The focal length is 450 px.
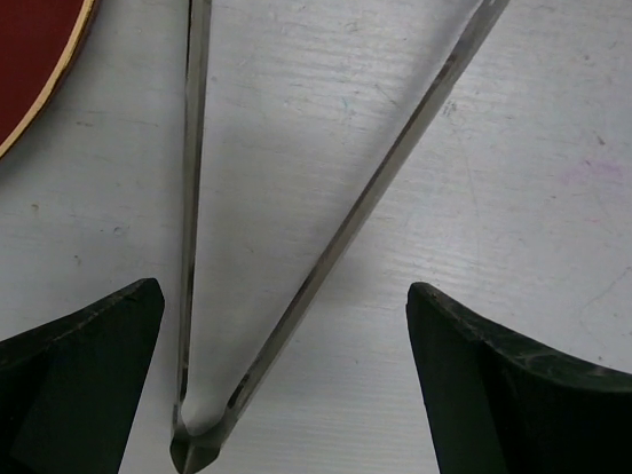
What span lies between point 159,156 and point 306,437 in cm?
14.6

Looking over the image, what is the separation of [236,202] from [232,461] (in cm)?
12.7

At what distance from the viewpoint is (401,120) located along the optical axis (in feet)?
0.599

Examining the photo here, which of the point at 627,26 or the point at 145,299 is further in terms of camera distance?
the point at 627,26

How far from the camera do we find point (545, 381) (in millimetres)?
68

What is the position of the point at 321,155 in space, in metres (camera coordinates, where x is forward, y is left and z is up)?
(0.183, -0.002, 0.033)

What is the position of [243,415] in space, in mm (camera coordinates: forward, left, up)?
(209, 34, -84)

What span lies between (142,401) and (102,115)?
0.419ft

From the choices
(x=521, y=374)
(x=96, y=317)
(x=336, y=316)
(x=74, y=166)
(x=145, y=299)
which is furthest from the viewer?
(x=336, y=316)

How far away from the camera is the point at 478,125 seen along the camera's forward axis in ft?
0.609

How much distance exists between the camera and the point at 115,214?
18.2 centimetres

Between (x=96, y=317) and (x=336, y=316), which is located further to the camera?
(x=336, y=316)

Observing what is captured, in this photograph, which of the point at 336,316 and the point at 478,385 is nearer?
the point at 478,385

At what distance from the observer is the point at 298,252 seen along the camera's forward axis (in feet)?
0.631

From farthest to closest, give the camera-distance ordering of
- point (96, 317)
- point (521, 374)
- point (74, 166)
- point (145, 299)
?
1. point (74, 166)
2. point (145, 299)
3. point (96, 317)
4. point (521, 374)

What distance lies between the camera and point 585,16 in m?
0.179

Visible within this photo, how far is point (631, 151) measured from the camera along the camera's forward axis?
0.193 m

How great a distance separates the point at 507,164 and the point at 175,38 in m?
0.142

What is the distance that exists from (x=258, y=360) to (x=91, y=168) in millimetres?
108

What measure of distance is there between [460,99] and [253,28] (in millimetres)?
86

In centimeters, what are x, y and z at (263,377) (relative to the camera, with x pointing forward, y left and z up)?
(20.4, 2.4, -6.4)

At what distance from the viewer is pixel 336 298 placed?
0.199 meters

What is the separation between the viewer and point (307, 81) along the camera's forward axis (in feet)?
0.577
